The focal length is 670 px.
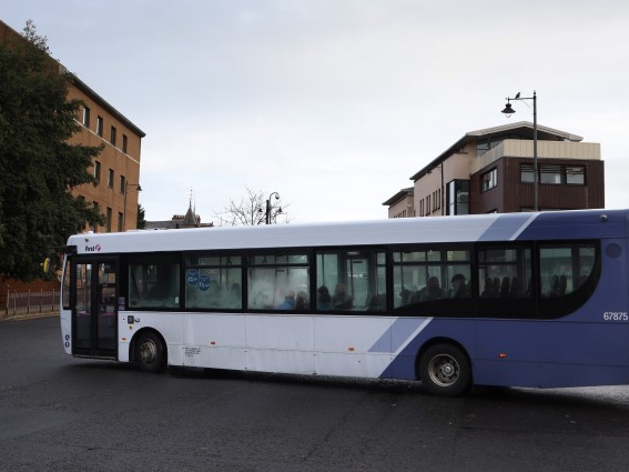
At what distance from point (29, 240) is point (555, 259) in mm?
34029

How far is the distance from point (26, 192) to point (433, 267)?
32798 millimetres

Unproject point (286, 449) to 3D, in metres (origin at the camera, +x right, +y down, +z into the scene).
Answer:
(-0.29, 2.22, 7.03)

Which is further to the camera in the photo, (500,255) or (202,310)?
(202,310)

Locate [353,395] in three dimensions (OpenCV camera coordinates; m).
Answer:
(0.61, 2.51, 10.54)

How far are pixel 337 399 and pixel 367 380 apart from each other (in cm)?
232

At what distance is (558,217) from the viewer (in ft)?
31.5

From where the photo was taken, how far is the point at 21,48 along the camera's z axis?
135 ft

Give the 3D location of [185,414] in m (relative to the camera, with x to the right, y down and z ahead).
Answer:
(-1.69, 2.35, 8.95)

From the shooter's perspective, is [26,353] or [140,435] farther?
[26,353]

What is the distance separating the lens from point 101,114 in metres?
55.8

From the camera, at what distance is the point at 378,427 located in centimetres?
815

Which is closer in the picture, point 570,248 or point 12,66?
point 570,248

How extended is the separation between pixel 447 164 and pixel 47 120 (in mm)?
32361

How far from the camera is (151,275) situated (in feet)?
42.7

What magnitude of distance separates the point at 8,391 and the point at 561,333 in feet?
27.8

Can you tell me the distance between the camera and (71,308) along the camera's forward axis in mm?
13938

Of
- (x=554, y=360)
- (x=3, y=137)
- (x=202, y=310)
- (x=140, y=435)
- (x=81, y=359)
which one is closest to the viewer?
(x=140, y=435)

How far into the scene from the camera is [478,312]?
32.7ft

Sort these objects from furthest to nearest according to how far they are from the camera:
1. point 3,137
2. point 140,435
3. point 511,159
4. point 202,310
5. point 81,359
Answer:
1. point 511,159
2. point 3,137
3. point 81,359
4. point 202,310
5. point 140,435

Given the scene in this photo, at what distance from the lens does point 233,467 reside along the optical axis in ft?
20.8

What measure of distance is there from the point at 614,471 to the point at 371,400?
4.45 m

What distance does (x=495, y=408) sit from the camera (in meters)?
9.41
